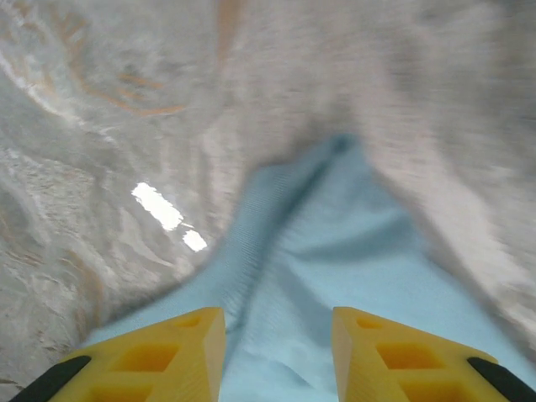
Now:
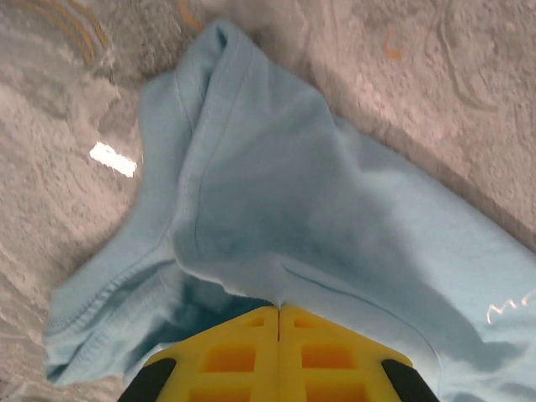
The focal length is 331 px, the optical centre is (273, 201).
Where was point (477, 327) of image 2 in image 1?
out of view
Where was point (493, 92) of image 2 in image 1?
out of view
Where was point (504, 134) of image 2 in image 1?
out of view
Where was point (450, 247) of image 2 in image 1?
out of view
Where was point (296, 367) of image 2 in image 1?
on the gripper
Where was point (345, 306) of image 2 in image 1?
out of view
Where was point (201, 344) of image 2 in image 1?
on the gripper
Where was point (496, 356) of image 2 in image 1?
out of view
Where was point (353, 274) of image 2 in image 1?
out of view
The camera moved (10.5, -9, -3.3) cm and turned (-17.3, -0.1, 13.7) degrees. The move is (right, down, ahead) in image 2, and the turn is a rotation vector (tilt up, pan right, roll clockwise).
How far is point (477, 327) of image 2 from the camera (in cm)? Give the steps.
In image 1: out of view, so can't triangulate
Depth by eye ≈ 20.2 cm
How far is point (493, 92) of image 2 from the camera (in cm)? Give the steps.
In image 1: out of view, so can't triangulate
Depth by eye ≈ 13.4 cm
